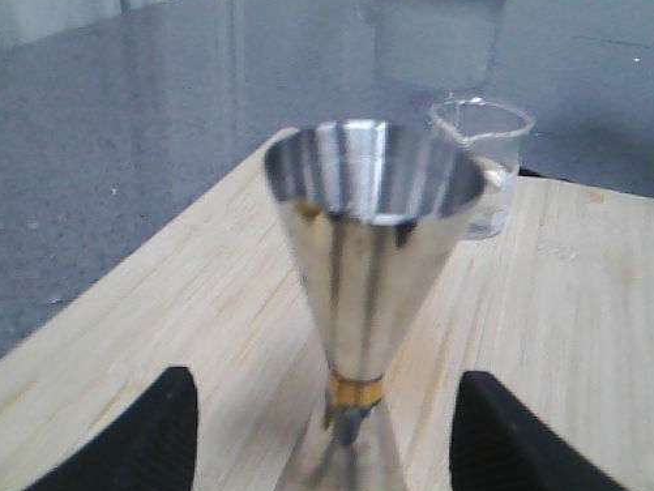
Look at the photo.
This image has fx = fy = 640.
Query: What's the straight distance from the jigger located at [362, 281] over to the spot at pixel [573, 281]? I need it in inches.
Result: about 8.0in
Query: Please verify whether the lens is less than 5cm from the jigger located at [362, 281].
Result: no
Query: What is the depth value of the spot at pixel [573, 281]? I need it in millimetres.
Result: about 303mm
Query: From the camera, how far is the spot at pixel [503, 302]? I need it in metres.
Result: about 0.286m
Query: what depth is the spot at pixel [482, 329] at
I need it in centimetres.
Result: about 27.0cm
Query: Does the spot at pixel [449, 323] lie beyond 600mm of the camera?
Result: no
